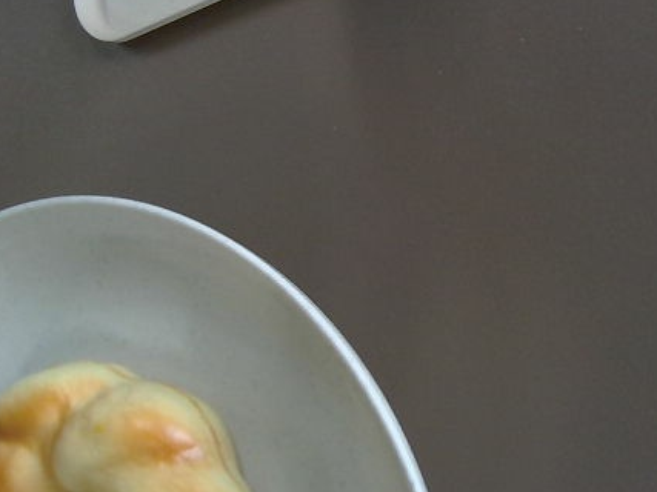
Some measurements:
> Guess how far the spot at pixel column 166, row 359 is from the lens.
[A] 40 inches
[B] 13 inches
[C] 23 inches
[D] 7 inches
[D]
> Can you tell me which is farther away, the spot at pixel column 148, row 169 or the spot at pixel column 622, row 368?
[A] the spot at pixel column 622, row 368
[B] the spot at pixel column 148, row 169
[B]
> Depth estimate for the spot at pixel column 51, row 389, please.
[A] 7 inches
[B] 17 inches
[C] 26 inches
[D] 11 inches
[A]
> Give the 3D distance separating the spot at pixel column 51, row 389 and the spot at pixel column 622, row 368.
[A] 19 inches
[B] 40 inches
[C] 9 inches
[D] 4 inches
[C]
